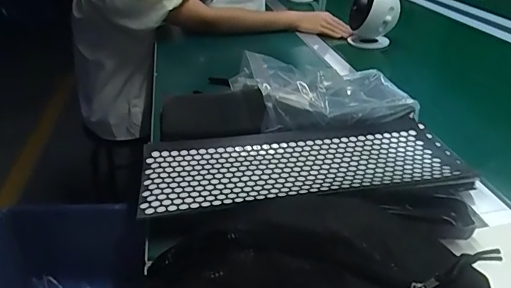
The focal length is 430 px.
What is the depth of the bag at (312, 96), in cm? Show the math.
Opposite edges: (230, 86), (419, 114)
True size ~ 28.6 cm
Apparent size = sqrt((419 - 230)**2 + (114 - 86)**2) = 191 px
Distance from the camera = focal length * true size / apparent size = 430 * 28.6 / 191 = 64.4 cm
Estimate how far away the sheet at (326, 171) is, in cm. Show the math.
Opposite edges: (138, 196), (463, 161)
True size ~ 39.1 cm
Apparent size = sqrt((463 - 138)**2 + (196 - 161)**2) = 327 px
Distance from the camera = focal length * true size / apparent size = 430 * 39.1 / 327 = 51.4 cm
